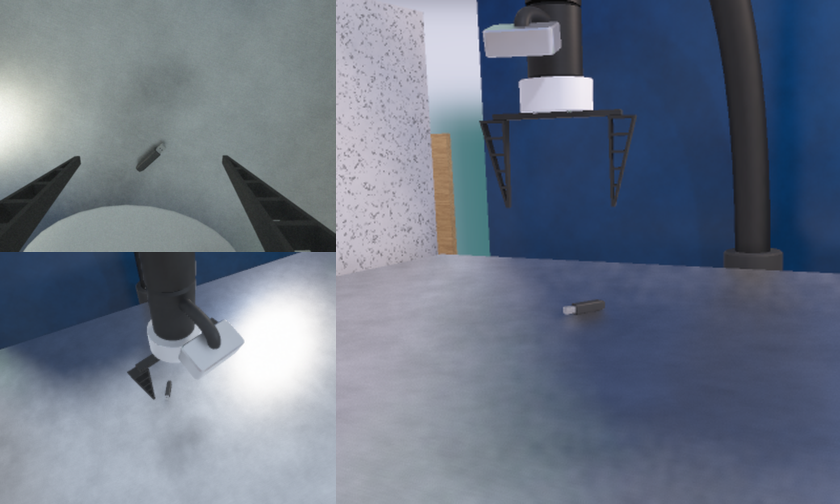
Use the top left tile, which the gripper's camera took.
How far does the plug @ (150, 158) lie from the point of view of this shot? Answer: 281 millimeters.
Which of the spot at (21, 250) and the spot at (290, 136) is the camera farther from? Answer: The spot at (21, 250).
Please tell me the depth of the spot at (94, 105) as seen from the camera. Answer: 268 millimeters.
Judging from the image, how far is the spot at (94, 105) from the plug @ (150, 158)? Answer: 101 millimeters.
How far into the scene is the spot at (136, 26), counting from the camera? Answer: 240 millimeters.
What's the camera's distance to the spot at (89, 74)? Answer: 256 millimeters.
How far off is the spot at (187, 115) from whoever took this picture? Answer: 275 millimeters.
